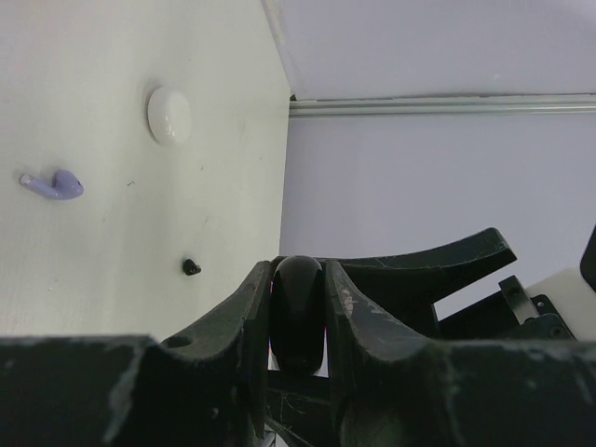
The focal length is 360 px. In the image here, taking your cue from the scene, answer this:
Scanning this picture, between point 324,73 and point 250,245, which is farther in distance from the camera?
point 324,73

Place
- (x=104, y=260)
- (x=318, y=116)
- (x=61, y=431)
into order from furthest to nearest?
(x=318, y=116) > (x=104, y=260) > (x=61, y=431)

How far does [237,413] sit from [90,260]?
21.0 cm

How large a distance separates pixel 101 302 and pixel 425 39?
0.673 meters

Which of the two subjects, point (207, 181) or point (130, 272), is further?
point (207, 181)

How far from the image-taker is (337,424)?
0.102 m

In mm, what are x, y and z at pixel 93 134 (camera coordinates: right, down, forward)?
(-135, -57, 232)

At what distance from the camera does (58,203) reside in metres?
0.206

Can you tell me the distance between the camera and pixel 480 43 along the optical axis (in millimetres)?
661

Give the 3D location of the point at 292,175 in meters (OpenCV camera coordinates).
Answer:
(-0.026, -0.111, 0.861)

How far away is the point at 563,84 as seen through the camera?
2.504 feet

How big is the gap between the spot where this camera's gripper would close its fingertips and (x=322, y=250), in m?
0.668

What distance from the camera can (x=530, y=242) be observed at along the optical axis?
75.4cm

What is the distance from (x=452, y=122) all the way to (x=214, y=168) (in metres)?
0.625

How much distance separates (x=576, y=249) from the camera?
2.421 feet

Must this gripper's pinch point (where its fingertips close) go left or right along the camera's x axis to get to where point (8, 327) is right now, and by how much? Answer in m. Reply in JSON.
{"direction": "left", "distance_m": 0.144}

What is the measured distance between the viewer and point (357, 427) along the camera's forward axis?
72 millimetres

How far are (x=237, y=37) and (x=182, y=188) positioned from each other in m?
0.261

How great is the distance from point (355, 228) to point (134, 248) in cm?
59.0

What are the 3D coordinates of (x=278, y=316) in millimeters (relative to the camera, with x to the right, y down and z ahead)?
(-9, 33, 129)

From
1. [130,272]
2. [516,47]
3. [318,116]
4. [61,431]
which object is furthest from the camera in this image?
[318,116]

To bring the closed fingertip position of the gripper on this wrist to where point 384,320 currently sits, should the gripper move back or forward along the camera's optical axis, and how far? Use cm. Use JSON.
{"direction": "back", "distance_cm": 6.0}

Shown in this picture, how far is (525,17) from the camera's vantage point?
599 millimetres

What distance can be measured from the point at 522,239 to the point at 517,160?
176 millimetres

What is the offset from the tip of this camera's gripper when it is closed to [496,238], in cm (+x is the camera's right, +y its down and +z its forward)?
(10.0, -1.1, 3.3)

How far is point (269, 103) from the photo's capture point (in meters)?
0.656
